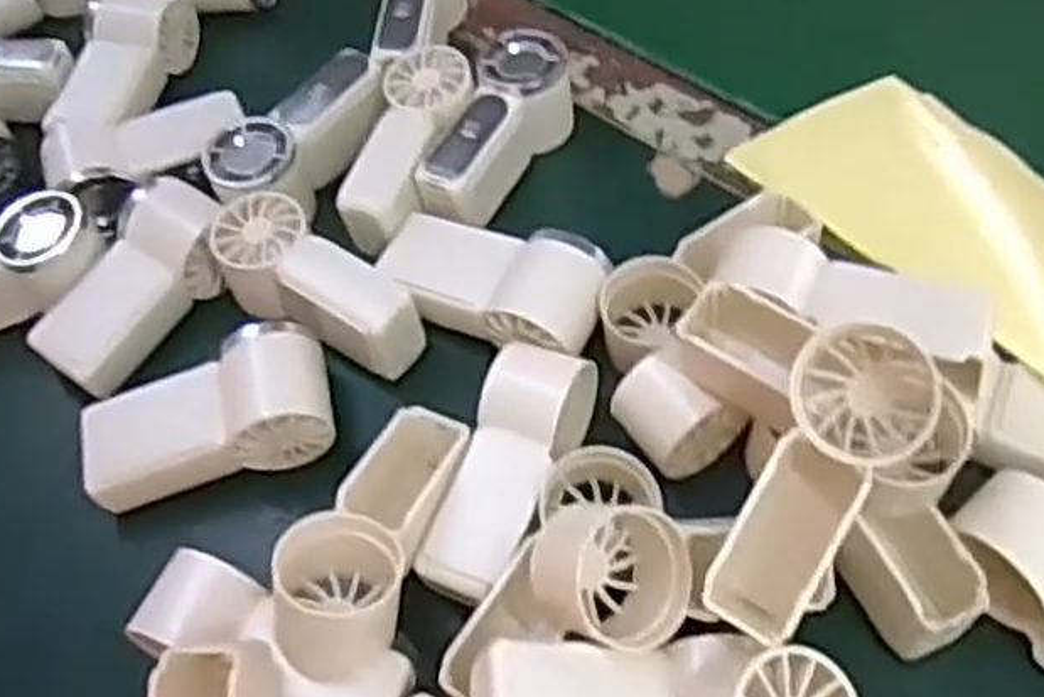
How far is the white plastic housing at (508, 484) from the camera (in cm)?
40.6
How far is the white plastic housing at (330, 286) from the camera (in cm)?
45.9
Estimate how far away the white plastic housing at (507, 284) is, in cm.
45.3
